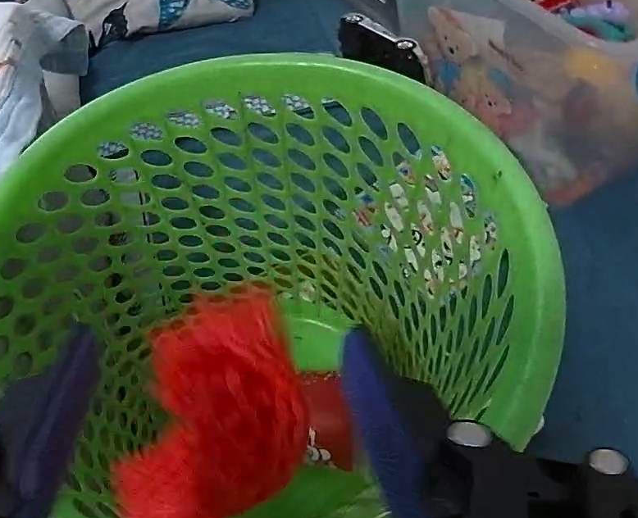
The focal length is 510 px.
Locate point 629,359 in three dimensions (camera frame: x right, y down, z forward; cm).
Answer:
(33.5, 11.3, 45.8)

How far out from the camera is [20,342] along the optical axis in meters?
0.215

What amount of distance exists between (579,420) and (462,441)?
0.435m

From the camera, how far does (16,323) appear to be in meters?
0.217

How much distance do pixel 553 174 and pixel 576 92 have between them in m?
0.120

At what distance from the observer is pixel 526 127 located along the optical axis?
0.553 m

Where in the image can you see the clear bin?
(585, 87)

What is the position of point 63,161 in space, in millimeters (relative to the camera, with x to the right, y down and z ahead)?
(-138, -52, 246)

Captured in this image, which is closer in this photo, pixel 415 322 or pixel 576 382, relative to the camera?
pixel 415 322

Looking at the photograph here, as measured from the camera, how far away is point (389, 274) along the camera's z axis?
34.2cm

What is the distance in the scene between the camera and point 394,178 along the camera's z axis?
0.942 ft

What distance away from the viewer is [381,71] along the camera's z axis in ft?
0.836

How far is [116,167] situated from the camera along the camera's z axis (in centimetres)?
27.5

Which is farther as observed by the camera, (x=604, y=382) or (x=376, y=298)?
(x=604, y=382)

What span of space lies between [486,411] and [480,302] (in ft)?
0.248

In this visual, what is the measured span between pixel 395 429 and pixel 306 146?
235 millimetres

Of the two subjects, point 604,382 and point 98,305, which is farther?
point 604,382

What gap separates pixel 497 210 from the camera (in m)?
0.220

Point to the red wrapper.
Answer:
[224,415]
